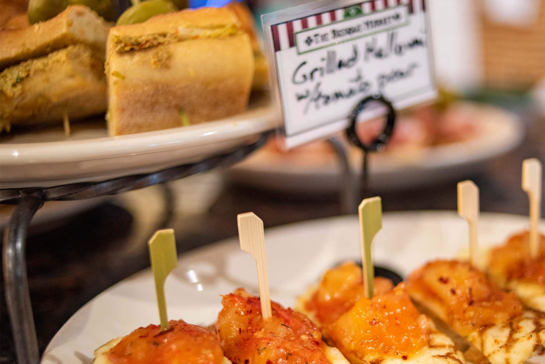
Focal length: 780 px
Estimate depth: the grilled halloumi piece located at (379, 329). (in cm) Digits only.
34.0
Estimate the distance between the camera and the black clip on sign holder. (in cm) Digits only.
40.1
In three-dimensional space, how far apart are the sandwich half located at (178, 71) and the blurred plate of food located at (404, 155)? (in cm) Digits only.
28.2
